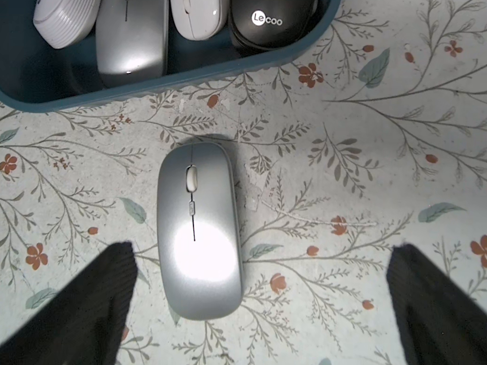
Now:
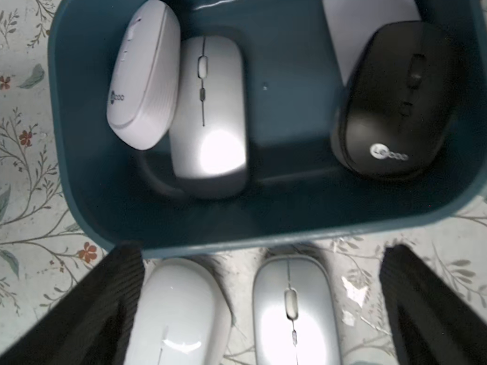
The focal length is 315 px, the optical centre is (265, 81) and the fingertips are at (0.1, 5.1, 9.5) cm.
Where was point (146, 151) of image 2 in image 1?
[70, 55]
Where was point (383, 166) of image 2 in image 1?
[265, 35]
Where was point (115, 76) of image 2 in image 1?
out of view
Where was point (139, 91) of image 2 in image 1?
out of view
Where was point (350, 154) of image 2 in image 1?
[237, 28]
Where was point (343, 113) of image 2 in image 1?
out of view
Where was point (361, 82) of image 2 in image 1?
out of view
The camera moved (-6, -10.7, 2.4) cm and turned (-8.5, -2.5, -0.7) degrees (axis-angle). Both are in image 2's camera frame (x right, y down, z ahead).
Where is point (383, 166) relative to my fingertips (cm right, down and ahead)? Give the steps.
Same point in image 1: (265, 35)
Lens distortion: small
With the camera's turn undone = (265, 35) rotated by (8.5, 2.5, 0.7) degrees = (280, -14)
Parallax in y = -14 − 166 = -180 px
Pixels from centre = -14 − 81 = -95 px
Depth = (focal length × move down − pixels from centre × move ahead) ÷ parallax = (315 × (-10.7) − (-95) × 2.4) ÷ (-180) = (-3370.5 − (-228)) ÷ (-180) = -3142.5 ÷ (-180) = 17.5 cm
Right of the camera ≈ 6.6 cm
Down from the camera ≈ 4.4 cm
From the fingertips = (right, down, depth) − fingertips = (6.6, 4.4, 17.5) − (0.1, 5.1, 9.5) = (6.5, -0.7, 8.0) cm
Is that point where the fingertips would close? no
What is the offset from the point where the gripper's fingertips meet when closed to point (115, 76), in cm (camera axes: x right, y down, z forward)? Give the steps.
Same point in image 1: out of view, so can't triangulate
Depth ≈ 21.4 cm
Right of the camera = (x − centre x) × depth ÷ focal length = (115 − 265) × 21.4 ÷ 315 = -10.2 cm
Down from the camera = (y − centre y) × depth ÷ focal length = (76 − 81) × 21.4 ÷ 315 = -0.3 cm
From the fingertips = (right, down, depth) − fingertips = (-10.2, -0.3, 21.4) − (0.1, 5.1, 9.5) = (-10.3, -5.4, 11.9) cm
Is that point where the fingertips would close? no
